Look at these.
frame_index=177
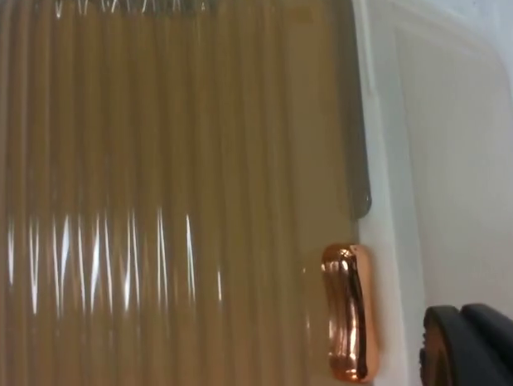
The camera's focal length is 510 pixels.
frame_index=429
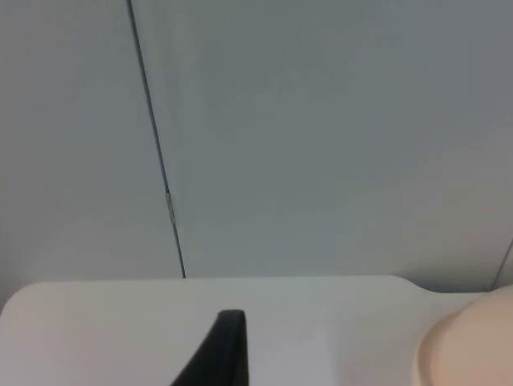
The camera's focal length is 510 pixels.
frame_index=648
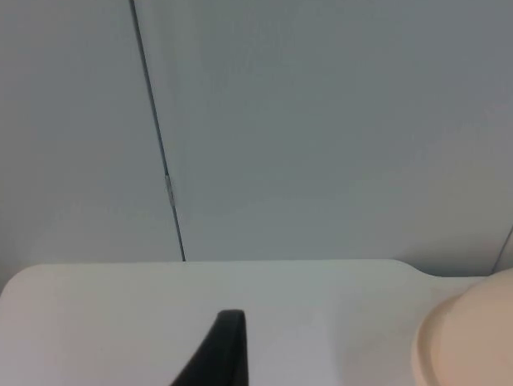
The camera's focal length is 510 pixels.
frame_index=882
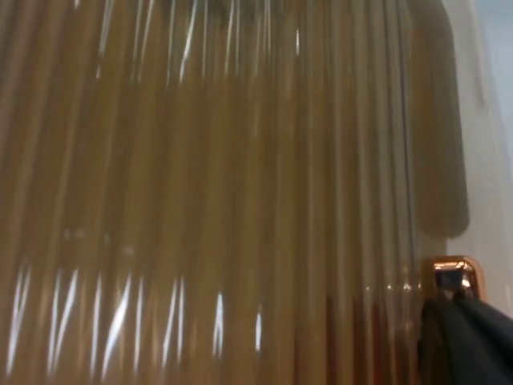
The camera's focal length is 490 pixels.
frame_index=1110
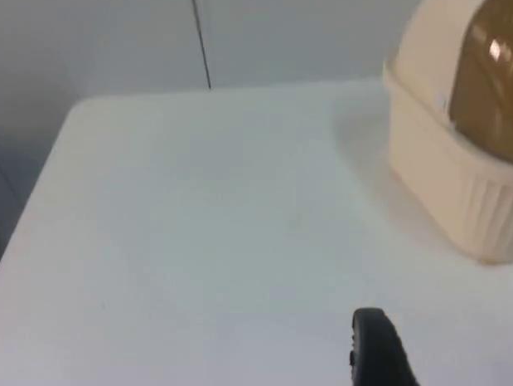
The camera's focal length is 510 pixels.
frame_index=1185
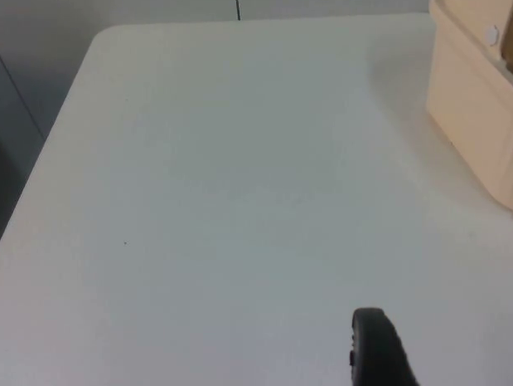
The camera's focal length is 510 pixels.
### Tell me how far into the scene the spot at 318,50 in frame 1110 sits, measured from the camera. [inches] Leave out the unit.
30.1

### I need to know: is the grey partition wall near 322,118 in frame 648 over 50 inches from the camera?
no

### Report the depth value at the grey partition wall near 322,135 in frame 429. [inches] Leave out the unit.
19.8

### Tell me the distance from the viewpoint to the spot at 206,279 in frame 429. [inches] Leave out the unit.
25.4

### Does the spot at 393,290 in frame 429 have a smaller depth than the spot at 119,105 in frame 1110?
yes

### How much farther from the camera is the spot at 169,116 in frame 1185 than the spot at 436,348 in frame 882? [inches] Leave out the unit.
20.2

